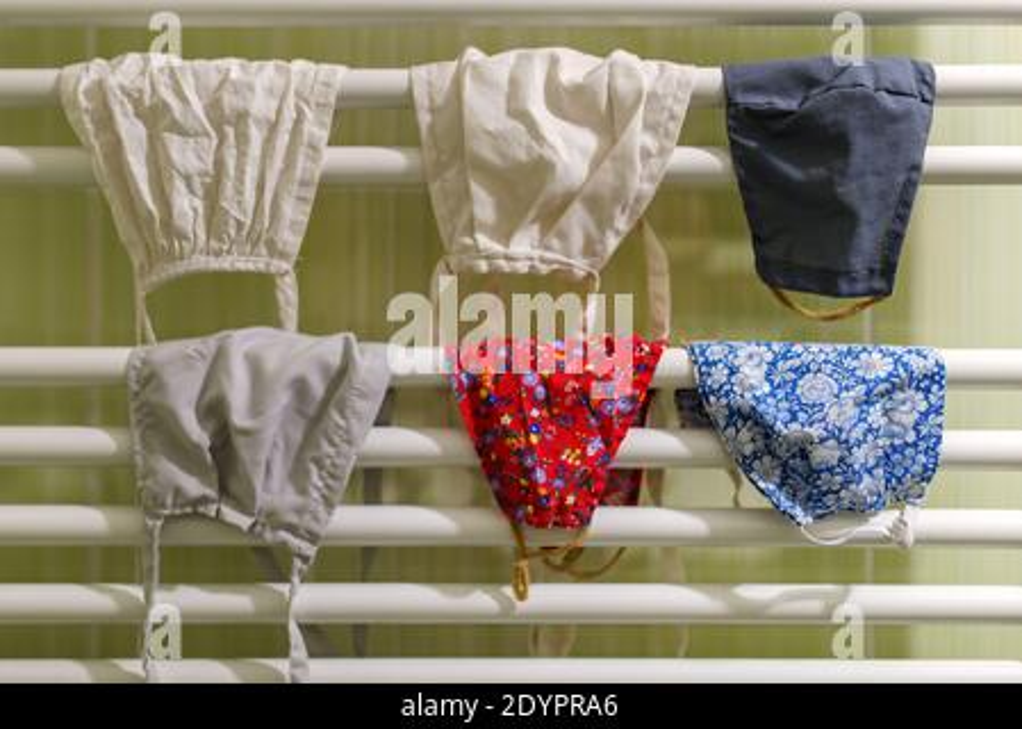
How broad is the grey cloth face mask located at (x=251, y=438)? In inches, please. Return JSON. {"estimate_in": 6.0}
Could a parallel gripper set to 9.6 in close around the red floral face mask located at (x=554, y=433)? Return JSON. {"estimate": true}
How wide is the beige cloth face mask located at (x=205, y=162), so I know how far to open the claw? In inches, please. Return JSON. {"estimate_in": 7.1}
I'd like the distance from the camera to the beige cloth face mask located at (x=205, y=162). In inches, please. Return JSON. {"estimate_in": 41.1}
